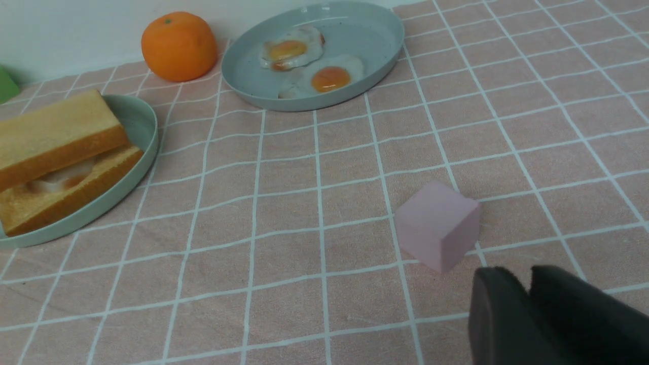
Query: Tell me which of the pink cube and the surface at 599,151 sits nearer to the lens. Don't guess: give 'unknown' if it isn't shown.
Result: pink cube
